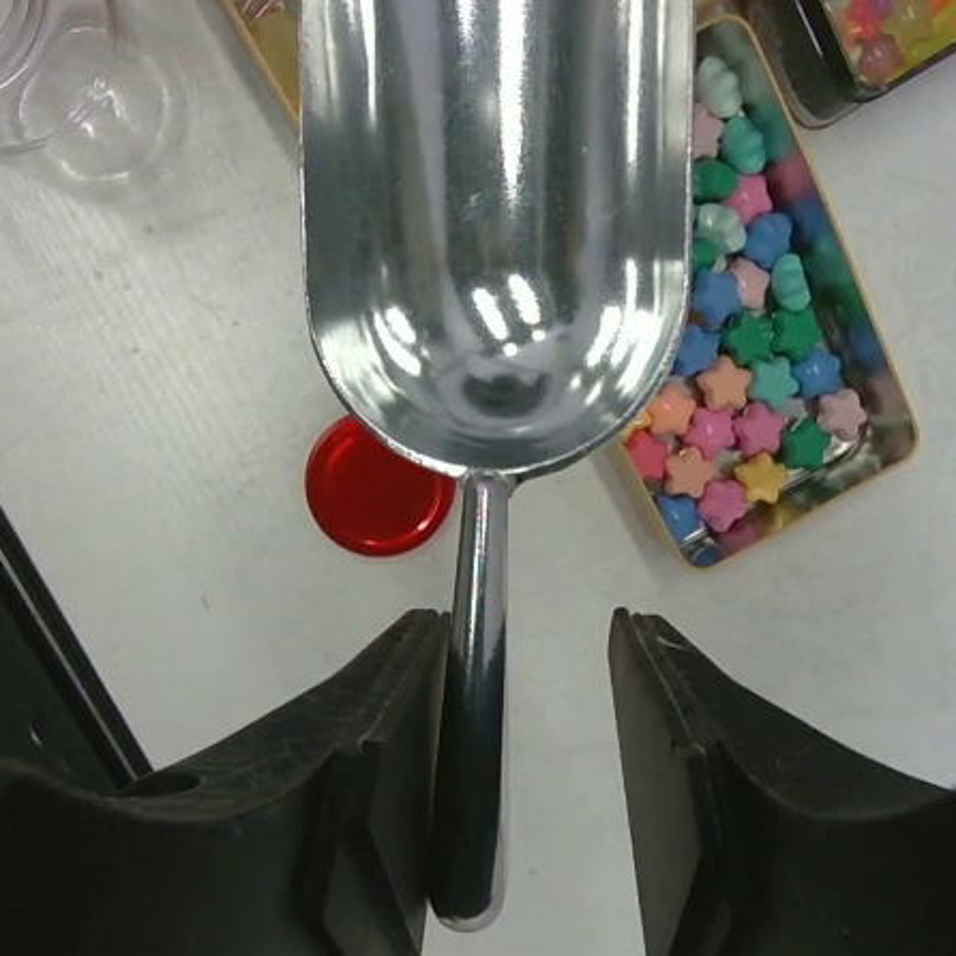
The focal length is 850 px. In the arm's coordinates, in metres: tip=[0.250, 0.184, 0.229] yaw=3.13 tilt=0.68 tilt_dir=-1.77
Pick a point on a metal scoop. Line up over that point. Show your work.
Metal scoop: at (494, 215)
Where the gripper would land: (452, 450)
Gap right in the image ≈ -0.006 m, ignoring height (the point only appears right of the landing spot because of the viewpoint)
Gap up in the image ≈ 0.066 m
Image right, in the arm's axes = (cos(yaw), sin(yaw)) = (cos(3.13), sin(3.13)) = (-1.000, 0.012)
Image up, in the arm's axes = (-sin(yaw), cos(yaw)) = (-0.012, -1.000)
Move = gap right * image right + gap up * image up = -0.006 * (-1.000, 0.012) + 0.066 * (-0.012, -1.000) = (0.005, -0.066) m
Target = tip + move = (0.250, 0.184) + (0.005, -0.066) = (0.255, 0.118) m
Length of the move = sqrt(0.005^2 + (-0.066)^2) = 0.066 m
Lined up already (within 0.02 m)? 0.066 >= 0.02, so no
